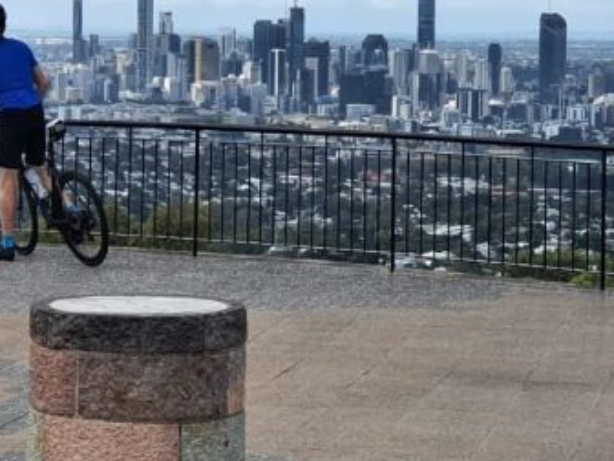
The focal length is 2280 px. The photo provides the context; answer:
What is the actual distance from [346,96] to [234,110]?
8.23 ft

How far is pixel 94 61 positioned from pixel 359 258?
16.8 m

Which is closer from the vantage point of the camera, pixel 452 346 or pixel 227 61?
pixel 452 346

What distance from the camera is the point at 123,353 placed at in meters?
6.07

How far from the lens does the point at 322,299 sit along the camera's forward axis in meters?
17.2

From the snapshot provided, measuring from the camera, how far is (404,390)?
13.0 metres

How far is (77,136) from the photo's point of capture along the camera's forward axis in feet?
69.7

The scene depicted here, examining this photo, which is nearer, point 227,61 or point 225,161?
point 225,161

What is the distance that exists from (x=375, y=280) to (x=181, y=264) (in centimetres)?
187

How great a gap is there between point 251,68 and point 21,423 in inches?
852

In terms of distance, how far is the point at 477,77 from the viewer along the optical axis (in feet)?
108

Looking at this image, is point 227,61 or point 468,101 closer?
point 468,101

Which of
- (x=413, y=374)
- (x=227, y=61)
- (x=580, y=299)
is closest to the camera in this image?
(x=413, y=374)

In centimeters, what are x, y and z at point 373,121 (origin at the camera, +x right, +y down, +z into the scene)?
(84, -137, 2880)

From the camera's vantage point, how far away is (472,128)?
25568 mm

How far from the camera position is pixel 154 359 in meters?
6.06

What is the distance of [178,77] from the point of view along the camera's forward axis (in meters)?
32.7

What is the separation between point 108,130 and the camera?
68.2 feet

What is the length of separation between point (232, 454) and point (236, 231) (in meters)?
14.4

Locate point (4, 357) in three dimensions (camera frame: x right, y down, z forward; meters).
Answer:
(-1.84, 0.77, 13.96)

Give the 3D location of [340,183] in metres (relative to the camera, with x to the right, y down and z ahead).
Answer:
(0.30, -0.41, 20.21)

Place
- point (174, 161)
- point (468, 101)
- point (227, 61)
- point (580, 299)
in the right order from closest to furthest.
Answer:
point (580, 299) → point (174, 161) → point (468, 101) → point (227, 61)

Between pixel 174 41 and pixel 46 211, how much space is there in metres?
17.7
